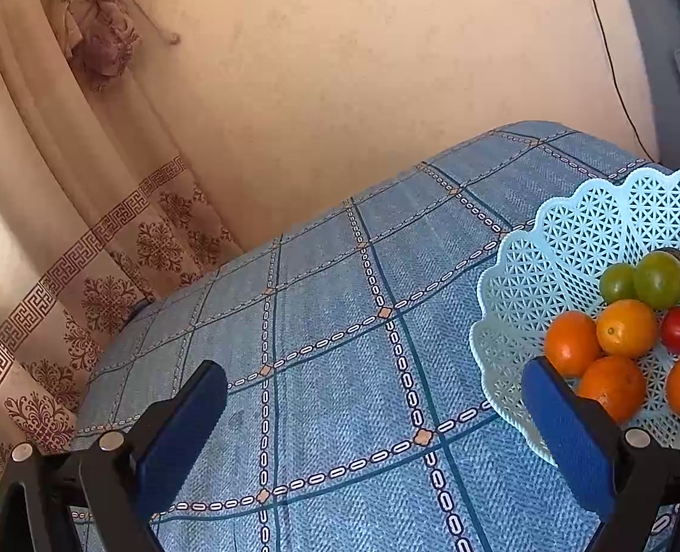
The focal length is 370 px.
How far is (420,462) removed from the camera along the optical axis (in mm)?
206

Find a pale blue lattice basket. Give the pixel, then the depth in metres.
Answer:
[677, 209], 0.173 metres

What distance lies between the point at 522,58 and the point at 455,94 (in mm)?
277

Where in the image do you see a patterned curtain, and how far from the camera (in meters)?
[96,245], 0.617 meters

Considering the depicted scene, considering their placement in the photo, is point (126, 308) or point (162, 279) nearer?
point (126, 308)

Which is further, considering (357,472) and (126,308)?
(126,308)

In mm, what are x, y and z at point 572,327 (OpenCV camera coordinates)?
(131, 31, 178)

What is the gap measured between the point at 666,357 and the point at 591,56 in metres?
1.308

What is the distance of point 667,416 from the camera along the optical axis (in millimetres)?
129

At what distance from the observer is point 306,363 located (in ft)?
1.070

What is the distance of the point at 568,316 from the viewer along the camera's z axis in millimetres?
185

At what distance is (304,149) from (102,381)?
888 millimetres

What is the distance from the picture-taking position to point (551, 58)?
0.925 meters

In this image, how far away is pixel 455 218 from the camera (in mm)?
374

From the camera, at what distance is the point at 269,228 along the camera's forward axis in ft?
4.105

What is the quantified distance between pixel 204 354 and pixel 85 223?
44.1 cm

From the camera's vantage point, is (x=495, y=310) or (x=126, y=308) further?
(x=126, y=308)

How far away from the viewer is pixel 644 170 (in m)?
0.186

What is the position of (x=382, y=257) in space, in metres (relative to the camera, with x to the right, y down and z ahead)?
(0.045, -0.019, 0.389)
